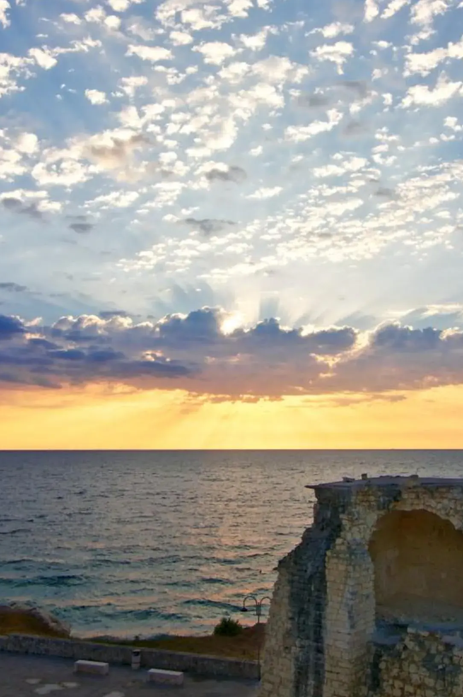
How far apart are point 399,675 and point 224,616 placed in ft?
128

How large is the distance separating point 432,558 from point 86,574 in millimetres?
55565

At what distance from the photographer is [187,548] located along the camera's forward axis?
273 ft

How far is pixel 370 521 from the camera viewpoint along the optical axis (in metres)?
17.8

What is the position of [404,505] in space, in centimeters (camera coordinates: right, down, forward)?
(454, 414, 1749)

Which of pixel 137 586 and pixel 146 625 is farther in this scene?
pixel 137 586

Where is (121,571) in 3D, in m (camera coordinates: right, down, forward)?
(-10.90, 22.66, 70.39)

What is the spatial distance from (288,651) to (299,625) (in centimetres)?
82

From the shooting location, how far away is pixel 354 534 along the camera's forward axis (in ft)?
57.8

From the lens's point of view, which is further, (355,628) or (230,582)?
(230,582)

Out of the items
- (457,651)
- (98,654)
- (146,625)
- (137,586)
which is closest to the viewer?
(457,651)

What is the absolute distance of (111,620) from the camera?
174 ft

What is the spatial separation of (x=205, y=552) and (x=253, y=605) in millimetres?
24733

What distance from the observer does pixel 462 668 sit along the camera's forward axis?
49.0ft

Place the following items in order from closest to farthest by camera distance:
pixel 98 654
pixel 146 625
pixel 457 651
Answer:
pixel 457 651, pixel 98 654, pixel 146 625

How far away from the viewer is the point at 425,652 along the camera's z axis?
15.7 meters

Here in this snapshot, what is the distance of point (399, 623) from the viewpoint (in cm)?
1833

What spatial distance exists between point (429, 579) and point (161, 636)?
79.3ft

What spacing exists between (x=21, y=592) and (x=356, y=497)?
53.5m

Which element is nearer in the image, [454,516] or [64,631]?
[454,516]

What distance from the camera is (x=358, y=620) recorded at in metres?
17.2

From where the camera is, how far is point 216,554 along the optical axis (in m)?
79.3

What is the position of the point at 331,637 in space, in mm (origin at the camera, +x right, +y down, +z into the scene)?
(2560, 7252, 17264)
